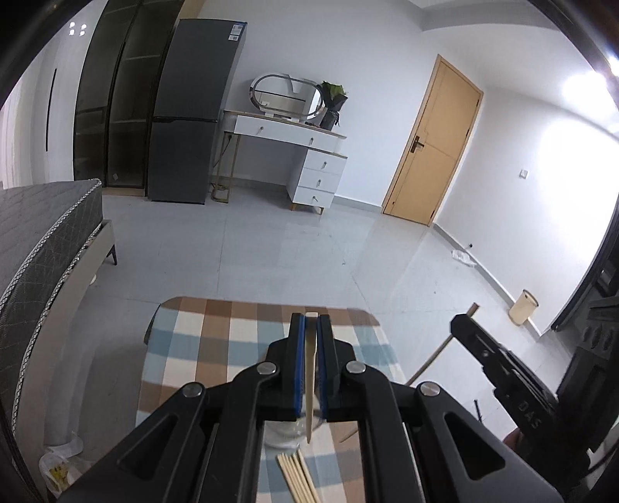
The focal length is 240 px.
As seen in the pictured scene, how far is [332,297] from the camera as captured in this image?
4.070ft

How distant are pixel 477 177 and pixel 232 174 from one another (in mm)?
2848

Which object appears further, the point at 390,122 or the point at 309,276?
the point at 390,122

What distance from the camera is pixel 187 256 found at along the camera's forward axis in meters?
1.153

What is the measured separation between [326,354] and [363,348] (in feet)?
1.702

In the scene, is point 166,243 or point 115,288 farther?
point 166,243

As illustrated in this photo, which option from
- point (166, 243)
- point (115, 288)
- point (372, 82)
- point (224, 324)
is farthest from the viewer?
point (372, 82)

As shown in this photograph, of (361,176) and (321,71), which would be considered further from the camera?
(361,176)

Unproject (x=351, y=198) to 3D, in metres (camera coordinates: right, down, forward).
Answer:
(0.470, -0.720, 2.548)

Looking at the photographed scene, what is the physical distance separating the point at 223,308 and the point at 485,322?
188.6 cm

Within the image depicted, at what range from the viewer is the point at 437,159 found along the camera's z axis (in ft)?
7.958

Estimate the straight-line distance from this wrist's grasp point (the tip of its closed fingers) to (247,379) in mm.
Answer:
63

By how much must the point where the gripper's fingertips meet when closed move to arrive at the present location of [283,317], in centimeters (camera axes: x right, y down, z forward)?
(-6.2, 9.6, 44.2)

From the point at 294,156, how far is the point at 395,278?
1396mm

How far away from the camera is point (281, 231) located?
1650 mm

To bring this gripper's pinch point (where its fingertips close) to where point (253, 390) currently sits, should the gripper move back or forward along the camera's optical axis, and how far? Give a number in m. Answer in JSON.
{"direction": "back", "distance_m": 0.064}

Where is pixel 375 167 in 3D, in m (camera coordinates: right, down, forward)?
(0.721, -1.040, 2.357)

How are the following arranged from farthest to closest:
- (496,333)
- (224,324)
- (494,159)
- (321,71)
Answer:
(494,159) > (321,71) > (496,333) > (224,324)

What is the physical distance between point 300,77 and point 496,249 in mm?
2701

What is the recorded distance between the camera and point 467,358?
3.671 feet

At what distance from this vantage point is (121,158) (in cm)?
127.0

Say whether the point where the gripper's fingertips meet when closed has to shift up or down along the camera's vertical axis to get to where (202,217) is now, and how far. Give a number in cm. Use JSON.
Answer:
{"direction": "up", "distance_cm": 35.2}

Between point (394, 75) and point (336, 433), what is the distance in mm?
2699

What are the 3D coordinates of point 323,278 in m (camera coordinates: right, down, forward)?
(0.081, 0.081, 1.356)

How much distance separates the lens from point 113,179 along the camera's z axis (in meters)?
1.336

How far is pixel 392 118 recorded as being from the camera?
6.619 ft

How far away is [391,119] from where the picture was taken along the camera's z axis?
2.026 metres
